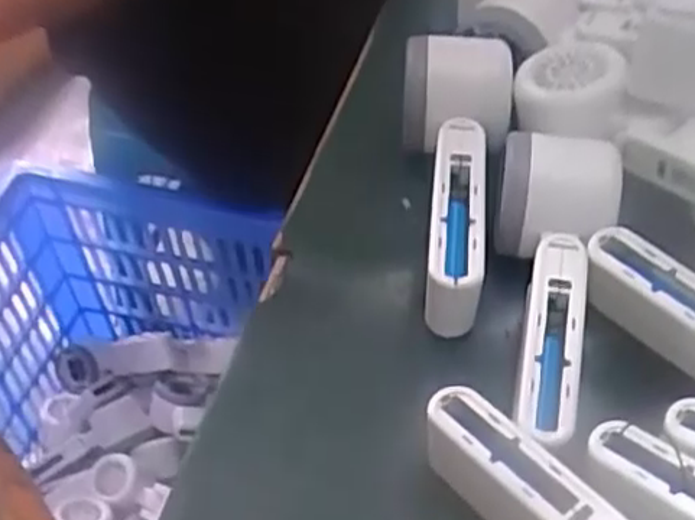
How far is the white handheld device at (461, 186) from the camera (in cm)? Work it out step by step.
Edges: (464, 36), (464, 335)
Physical size ≈ 14.3 cm
Size in pixels = 335 - 36 = 299 px
Focal length ≈ 930 px
Depth = focal length · physical size / size in pixels = 930 · 14.3 / 299 = 44.5 cm
